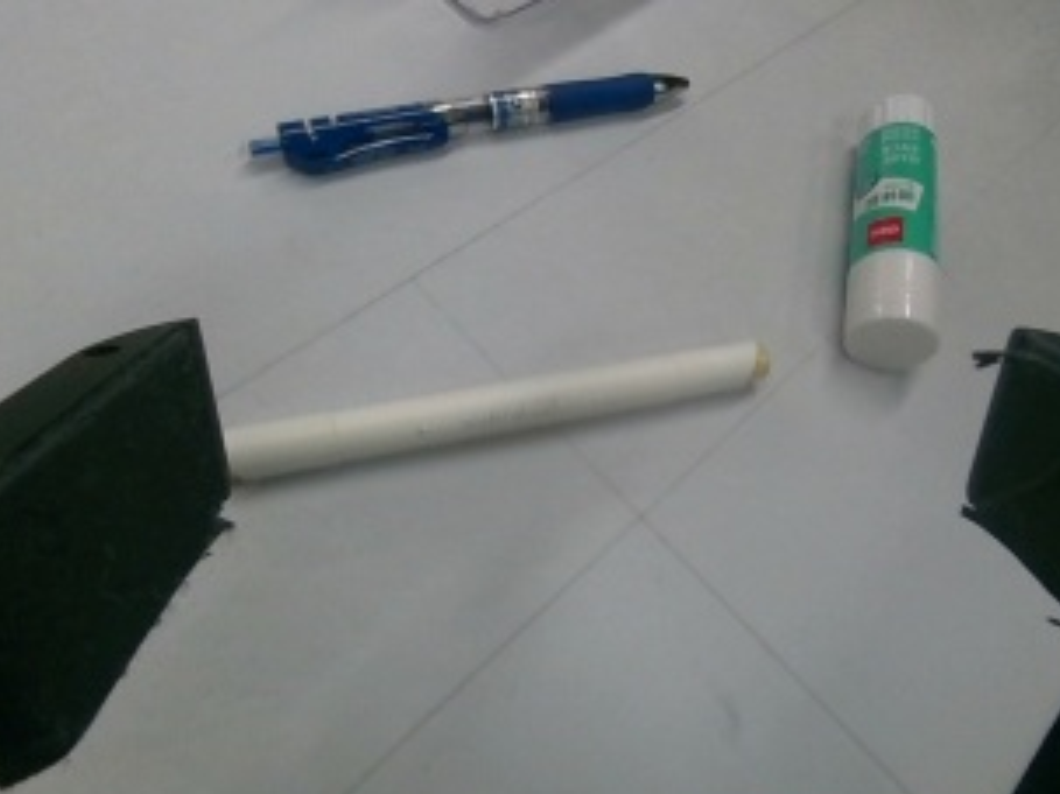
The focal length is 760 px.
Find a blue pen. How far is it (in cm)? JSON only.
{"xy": [327, 145], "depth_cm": 22.2}
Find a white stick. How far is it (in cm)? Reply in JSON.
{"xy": [313, 442], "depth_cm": 18.1}
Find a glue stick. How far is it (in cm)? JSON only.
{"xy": [893, 281], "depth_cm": 21.5}
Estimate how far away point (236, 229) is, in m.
0.21
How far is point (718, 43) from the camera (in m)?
0.29
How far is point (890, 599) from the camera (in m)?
0.20
